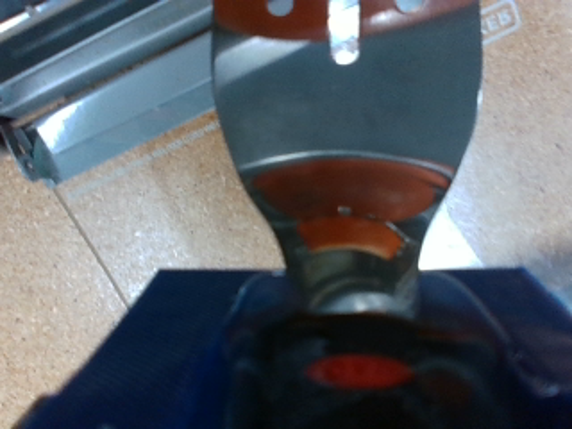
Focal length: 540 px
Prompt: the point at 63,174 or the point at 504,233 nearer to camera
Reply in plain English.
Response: The closer one is the point at 63,174.

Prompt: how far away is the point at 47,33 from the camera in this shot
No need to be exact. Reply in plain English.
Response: Close to 7 inches.

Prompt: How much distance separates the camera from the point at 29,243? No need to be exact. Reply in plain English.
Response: Maybe 10 inches.

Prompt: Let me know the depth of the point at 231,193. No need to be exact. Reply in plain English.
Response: Somewhere near 10 inches.

